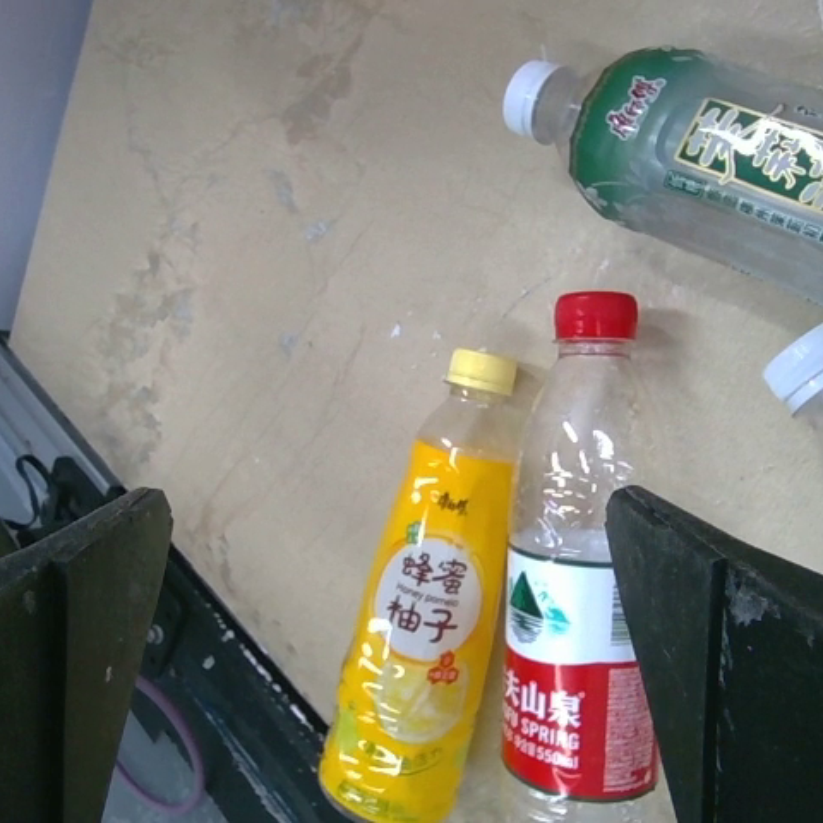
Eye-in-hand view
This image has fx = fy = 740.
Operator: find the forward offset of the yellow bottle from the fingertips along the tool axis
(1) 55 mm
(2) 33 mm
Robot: (2)
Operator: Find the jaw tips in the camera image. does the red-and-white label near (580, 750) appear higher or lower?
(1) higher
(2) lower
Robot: (2)
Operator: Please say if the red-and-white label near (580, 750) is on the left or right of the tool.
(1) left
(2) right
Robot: (2)
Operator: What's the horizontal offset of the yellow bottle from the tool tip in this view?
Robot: right by 10 mm
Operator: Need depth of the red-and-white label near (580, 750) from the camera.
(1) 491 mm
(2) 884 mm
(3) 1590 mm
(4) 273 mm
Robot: (4)
